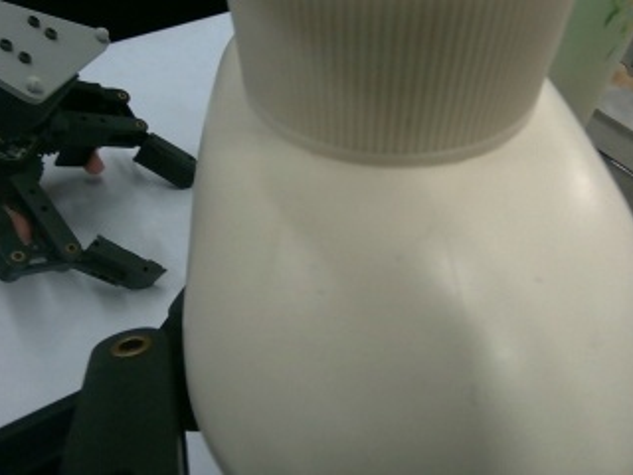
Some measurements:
The z-distance from the camera to the cream bottle located at 420,297 is six centimetres.
Depth comparison of the point at 129,248 and the point at 74,171: the farther is the point at 74,171.
From the cream bottle located at 420,297 to the point at 182,274 it is twenty-two centimetres.
The estimated depth of the point at 18,183 from the camera is twenty-two centimetres.
As the crow flies, the point at 18,183 to the point at 582,115 is thirty centimetres.
